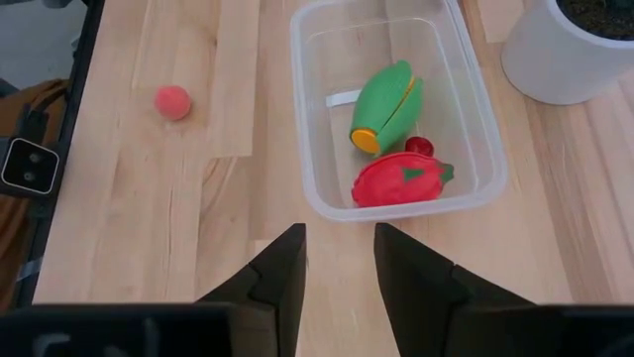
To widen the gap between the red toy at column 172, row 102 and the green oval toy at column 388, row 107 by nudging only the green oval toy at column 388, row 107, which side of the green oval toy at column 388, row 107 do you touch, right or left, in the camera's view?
Left.
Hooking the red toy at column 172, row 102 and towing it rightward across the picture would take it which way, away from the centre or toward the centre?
Toward the centre.
